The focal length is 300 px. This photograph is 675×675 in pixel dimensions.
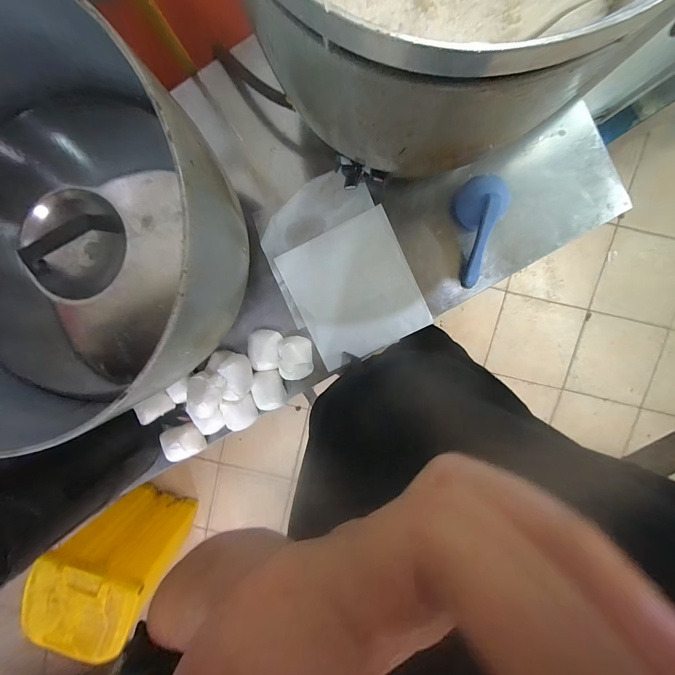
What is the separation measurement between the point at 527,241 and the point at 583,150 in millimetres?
190

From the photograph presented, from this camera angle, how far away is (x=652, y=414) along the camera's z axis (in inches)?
56.00

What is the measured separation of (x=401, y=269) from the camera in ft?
2.038

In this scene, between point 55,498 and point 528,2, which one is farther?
point 55,498

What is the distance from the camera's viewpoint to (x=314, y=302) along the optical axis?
0.637 metres

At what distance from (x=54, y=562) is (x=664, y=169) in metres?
2.793

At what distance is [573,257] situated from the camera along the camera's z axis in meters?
1.365

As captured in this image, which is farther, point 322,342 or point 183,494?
point 183,494

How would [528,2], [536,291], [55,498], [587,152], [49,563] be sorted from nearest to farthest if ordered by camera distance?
[528,2], [55,498], [587,152], [49,563], [536,291]

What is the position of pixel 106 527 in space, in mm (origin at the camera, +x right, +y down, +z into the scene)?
(-919, 757, 1182)

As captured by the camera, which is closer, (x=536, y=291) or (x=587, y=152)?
(x=587, y=152)

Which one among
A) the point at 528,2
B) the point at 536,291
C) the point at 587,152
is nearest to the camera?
the point at 528,2

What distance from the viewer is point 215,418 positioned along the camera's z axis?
617 millimetres

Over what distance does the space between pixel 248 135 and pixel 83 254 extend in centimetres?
77.4

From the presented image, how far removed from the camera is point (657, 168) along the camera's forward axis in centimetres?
128.8

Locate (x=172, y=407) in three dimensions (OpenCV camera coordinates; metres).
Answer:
(-0.344, 0.145, 0.619)

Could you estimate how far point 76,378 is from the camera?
0.576m

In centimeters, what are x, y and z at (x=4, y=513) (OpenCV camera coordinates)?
(-40.4, 21.3, 36.1)

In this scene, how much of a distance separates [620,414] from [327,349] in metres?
1.662

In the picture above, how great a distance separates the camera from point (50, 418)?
49.9cm

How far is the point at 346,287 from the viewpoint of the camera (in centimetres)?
63.3

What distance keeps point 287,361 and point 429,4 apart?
0.536 metres

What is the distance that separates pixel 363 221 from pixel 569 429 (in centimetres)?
158.6
